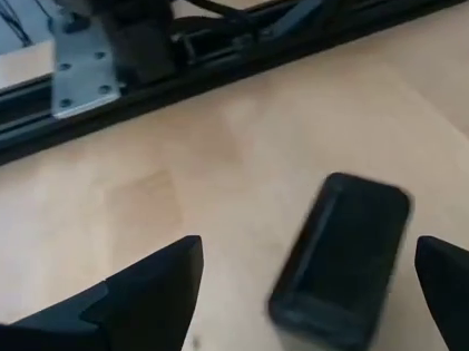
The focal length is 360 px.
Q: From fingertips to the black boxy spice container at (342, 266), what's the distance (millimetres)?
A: 11 mm
